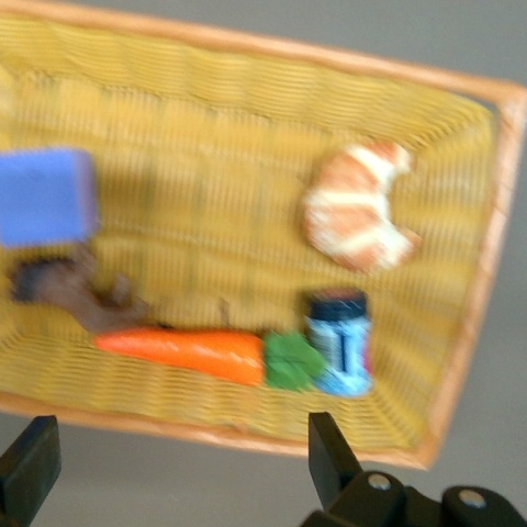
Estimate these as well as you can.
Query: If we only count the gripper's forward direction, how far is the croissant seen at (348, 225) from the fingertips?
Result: About 15.1 centimeters.
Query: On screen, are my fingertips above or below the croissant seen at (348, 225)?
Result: In the photo, the fingertips are below the croissant seen at (348, 225).
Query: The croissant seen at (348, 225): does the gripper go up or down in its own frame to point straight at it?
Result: It's up in the gripper's frame.
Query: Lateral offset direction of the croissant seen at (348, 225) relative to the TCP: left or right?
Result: I'd say right.
